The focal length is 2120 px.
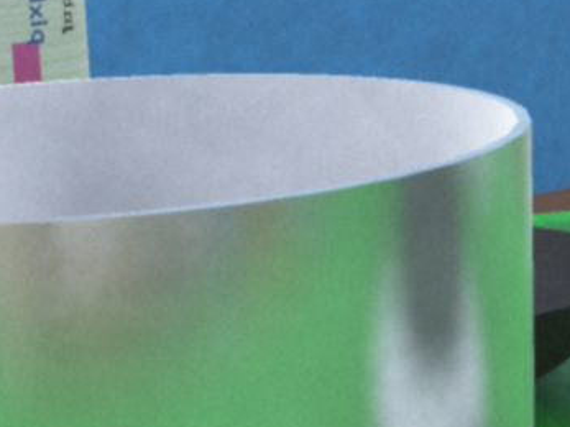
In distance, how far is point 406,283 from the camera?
40.1cm

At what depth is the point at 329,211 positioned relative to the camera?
38.7 cm

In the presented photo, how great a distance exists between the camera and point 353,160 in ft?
1.785

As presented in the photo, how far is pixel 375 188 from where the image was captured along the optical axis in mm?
393

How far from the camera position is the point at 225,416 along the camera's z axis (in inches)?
15.15

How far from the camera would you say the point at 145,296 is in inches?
14.80

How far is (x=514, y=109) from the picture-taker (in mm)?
473

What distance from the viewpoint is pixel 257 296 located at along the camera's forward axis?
383mm

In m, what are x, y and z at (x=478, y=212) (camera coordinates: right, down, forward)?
(0.038, 0.000, 0.418)

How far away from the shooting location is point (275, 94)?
1.819 feet
